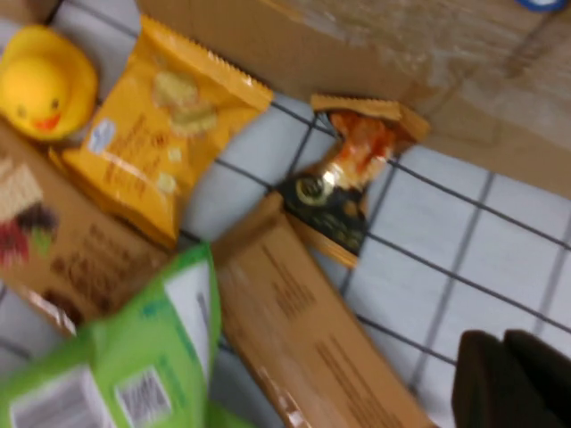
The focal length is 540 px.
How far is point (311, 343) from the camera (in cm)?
24.7
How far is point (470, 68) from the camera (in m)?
0.19
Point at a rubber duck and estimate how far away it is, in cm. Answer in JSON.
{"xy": [45, 80], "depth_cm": 24.0}
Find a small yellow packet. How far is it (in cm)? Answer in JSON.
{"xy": [156, 125], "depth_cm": 25.5}
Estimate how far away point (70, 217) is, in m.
0.25
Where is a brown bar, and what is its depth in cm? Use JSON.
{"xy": [312, 339], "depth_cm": 24.7}
